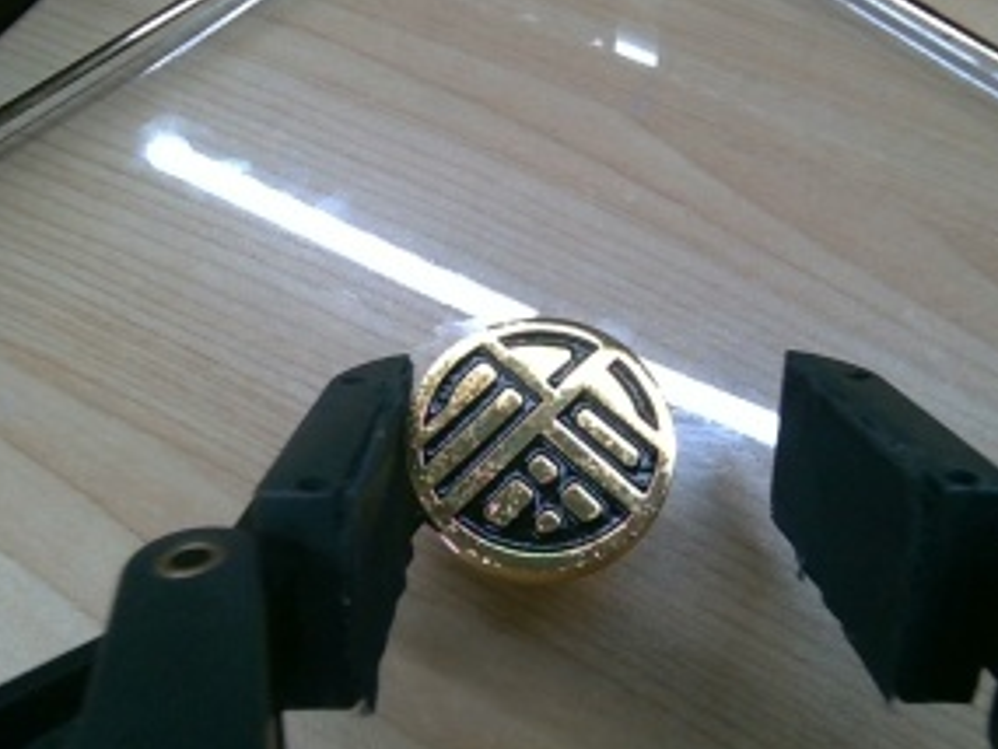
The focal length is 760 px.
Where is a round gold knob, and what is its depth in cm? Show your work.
Position in the image: (541, 418)
Edge pixels: (411, 449), (674, 449)
Size in pixels = 674 − 411 = 263 px
Real size ≈ 2.9 cm
Distance = focal length × real size / size in pixels = 760 × 2.9 / 263 = 8.4 cm
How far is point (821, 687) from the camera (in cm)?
10.7
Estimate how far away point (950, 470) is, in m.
0.067
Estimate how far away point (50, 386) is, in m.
0.128
